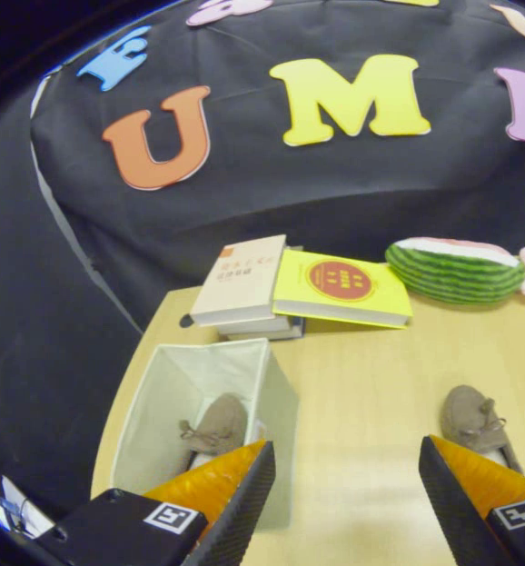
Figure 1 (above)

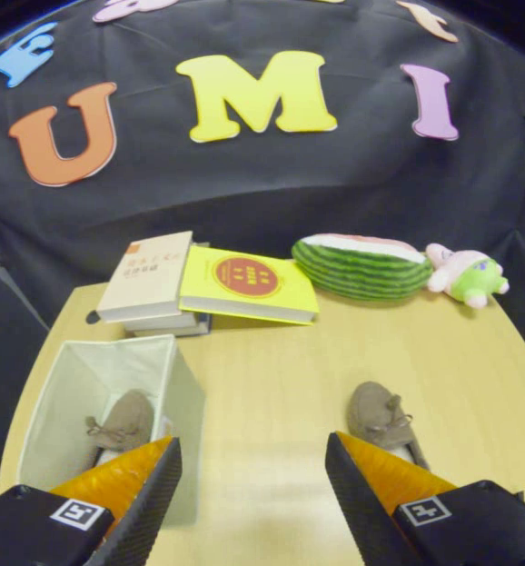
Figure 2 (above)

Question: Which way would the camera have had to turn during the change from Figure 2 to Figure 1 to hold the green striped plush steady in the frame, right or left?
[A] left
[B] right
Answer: [B] right

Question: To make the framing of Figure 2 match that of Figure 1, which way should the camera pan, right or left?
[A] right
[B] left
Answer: [B] left

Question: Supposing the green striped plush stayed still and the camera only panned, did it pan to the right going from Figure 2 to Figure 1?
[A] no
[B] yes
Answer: [A] no

